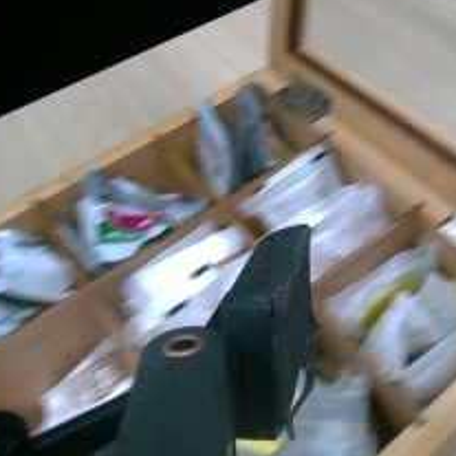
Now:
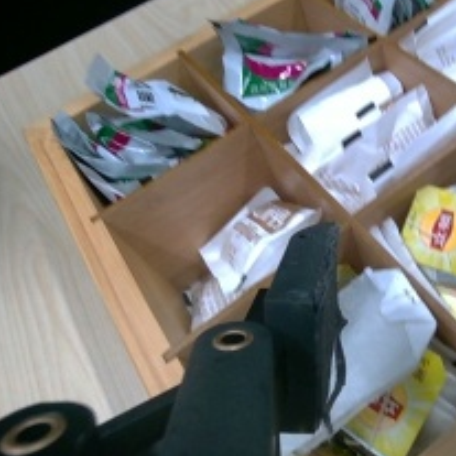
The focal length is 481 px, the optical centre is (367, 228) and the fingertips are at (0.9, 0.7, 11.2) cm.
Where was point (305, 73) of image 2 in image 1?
[147, 236]
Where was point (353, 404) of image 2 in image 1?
out of view
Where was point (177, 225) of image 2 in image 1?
[14, 382]
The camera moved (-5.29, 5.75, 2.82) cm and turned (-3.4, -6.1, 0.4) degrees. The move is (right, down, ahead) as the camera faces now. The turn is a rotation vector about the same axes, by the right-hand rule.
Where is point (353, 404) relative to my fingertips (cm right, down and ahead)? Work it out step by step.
Match in image 1: out of view, so can't triangulate
Depth: about 12.3 cm
Right of the camera = (x - centre x) * depth / focal length = (353 - 367) * 12.3 / 481 = -0.4 cm
Down from the camera = (y - centre y) * depth / focal length = (404 - 228) * 12.3 / 481 = 4.5 cm
Offset = (right, down, depth) - fingertips = (-0.4, 4.5, 12.3) - (0.9, 0.7, 11.2) = (-1.3, 3.8, 1.1) cm
Is that point where the fingertips would close? no
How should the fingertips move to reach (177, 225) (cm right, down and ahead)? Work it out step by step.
Match in image 1: (14, 382)
Lens distortion: small
Corrected for the turn = (14, 382) rotated by (3.4, 6.1, -0.4) degrees = (93, 344)
Parallax in y = 344 - 225 = 119 px
Pixels from centre = 344 - 228 = 116 px
Depth = (focal length * move down - pixels from centre * move ahead) / parallax = (481 * 5.75 - 116 * 2.82) / 119 = (2765.75 - 327.12) / 119 = 2438.63 / 119 = 20.5 cm
Right of the camera = (x - centre x) * depth / focal length = (177 - 367) * 20.5 / 481 = -8.1 cm
Down from the camera = (y - centre y) * depth / focal length = (225 - 228) * 20.5 / 481 = -0.1 cm
Offset = (right, down, depth) - fingertips = (-8.1, -0.1, 20.5) - (0.9, 0.7, 11.2) = (-9.0, -0.8, 9.3) cm
Is that point where the fingertips would close? no
